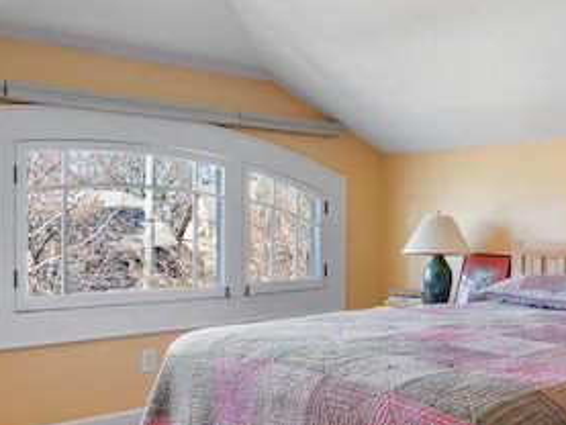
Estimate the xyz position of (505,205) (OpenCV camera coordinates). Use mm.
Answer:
(1376, -45, 3936)

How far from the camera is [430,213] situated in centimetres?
452

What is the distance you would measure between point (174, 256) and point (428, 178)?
1.77 meters

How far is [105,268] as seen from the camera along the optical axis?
3.92m

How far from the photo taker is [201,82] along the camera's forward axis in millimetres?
4193

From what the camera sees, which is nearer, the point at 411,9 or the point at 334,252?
the point at 411,9

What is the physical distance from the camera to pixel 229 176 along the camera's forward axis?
4.22 m

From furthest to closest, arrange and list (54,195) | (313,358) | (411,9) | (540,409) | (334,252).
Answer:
1. (334,252)
2. (54,195)
3. (411,9)
4. (313,358)
5. (540,409)

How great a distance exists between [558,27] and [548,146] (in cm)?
102

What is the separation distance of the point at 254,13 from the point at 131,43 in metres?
0.71

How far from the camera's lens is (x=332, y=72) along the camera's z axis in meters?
4.07

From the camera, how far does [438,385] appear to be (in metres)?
1.61

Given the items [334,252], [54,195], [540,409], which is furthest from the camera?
[334,252]

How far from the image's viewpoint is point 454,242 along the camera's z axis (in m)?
3.88

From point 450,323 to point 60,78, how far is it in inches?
96.6

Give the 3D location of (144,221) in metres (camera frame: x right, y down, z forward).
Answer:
(-0.78, 0.05, 4.02)

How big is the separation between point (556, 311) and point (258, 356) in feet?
5.28

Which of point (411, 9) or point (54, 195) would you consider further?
point (54, 195)

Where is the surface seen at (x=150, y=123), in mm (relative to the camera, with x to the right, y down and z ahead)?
(-730, -505, 3961)

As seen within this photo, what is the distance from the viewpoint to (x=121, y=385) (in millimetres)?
3903

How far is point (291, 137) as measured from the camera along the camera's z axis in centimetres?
453

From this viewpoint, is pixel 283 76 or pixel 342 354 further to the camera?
pixel 283 76

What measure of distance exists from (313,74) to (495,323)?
214cm
